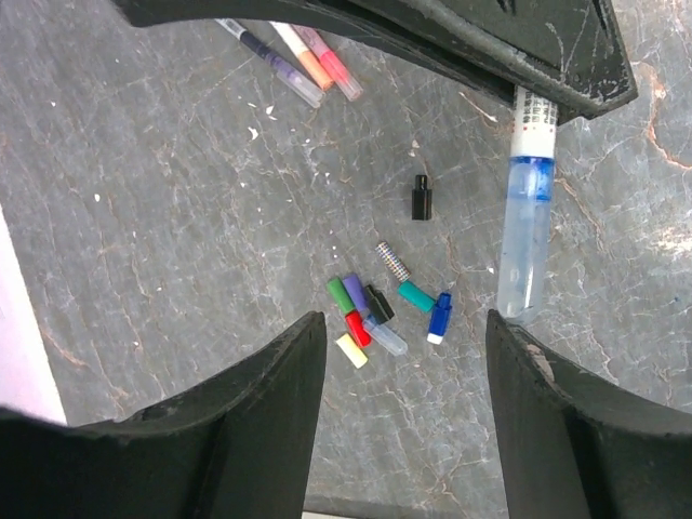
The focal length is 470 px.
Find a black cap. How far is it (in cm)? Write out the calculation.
Location: (421, 194)
Edge pixels: (421, 174), (421, 220)
Size in pixels = 220 − 174 = 46 px
Actual size ≈ 3.4 cm
Distance = focal length × actual size / size in pixels = 470 × 3.4 / 46 = 34.7 cm
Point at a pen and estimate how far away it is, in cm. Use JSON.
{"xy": [290, 76], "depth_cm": 35.9}
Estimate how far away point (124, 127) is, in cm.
43.4
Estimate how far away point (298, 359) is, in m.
0.109
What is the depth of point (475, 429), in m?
0.394
